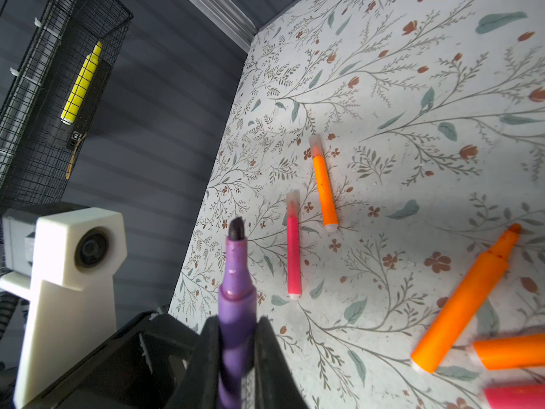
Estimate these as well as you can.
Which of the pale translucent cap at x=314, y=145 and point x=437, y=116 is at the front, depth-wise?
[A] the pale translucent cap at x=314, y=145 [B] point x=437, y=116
B
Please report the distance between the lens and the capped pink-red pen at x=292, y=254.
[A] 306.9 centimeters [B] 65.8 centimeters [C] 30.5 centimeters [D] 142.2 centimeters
C
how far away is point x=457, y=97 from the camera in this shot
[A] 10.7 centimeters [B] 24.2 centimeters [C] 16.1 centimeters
B
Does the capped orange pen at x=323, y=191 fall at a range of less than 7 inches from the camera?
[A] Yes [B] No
B
